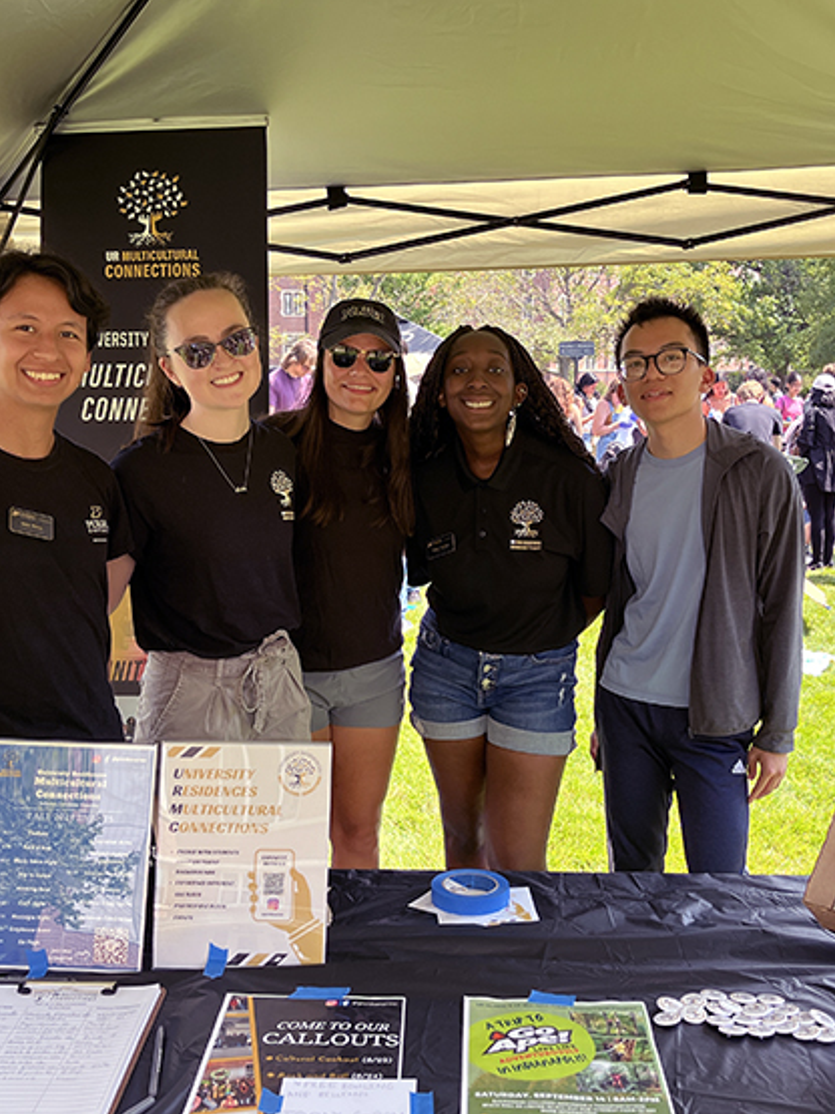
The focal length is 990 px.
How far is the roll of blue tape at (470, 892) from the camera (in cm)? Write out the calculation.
Endpoints: (430, 892), (510, 892)
True size ≈ 13.1 cm
Size in the image = 510 - 430 = 80 px
Distance from the camera = focal length × true size / size in the image = 990 × 13.1 / 80 = 162.1 cm
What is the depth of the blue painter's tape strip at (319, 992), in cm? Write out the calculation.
Endpoints: (292, 993), (349, 994)
True size ≈ 7.9 cm
Size in the image = √((349 - 292)² + (994 - 993)²) = 57 px
Distance from the camera = focal length × true size / size in the image = 990 × 7.9 / 57 = 137.2 cm
